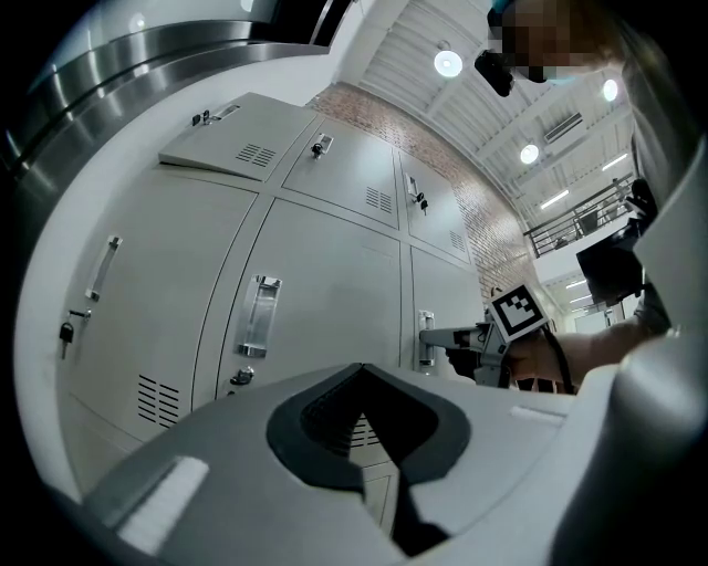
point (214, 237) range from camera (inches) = 7.9
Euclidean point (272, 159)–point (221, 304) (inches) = 12.0
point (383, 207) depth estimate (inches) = 14.6
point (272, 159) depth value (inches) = 11.3
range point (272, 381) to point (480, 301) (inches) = 21.3
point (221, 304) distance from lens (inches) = 7.2
